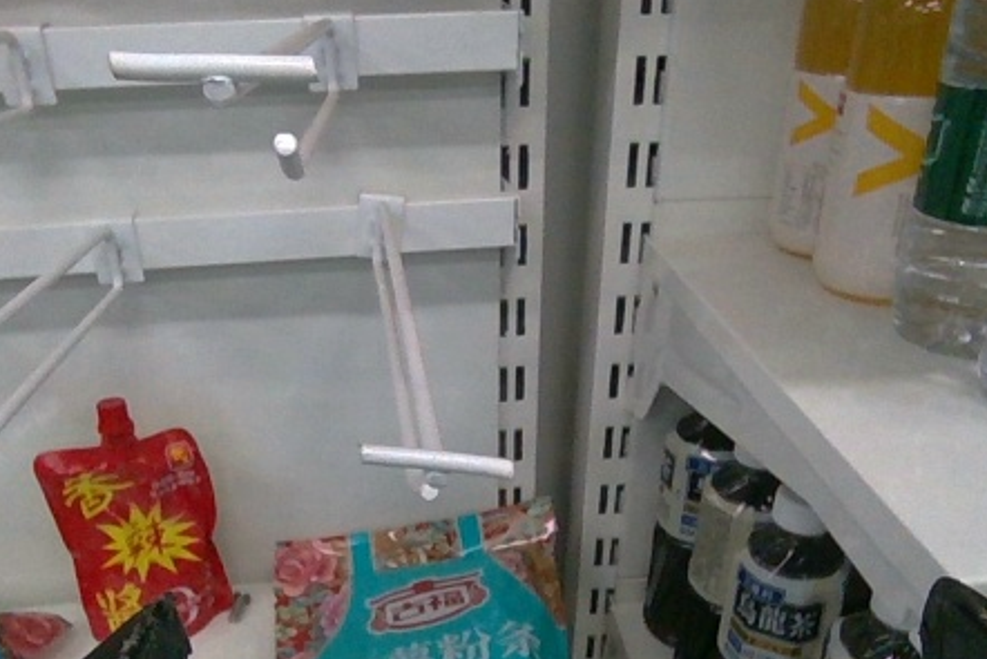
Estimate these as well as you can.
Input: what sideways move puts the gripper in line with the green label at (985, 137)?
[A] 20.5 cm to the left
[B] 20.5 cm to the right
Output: [B] 20.5 cm to the right
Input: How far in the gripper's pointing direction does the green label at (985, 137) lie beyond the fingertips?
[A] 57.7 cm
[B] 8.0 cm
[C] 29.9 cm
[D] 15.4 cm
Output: [C] 29.9 cm
